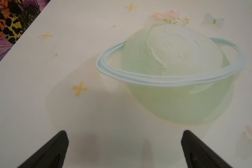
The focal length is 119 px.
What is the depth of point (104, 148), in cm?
15.2
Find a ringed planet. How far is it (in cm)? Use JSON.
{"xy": [171, 70], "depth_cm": 20.7}
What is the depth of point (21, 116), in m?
0.168
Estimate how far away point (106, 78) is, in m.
0.201
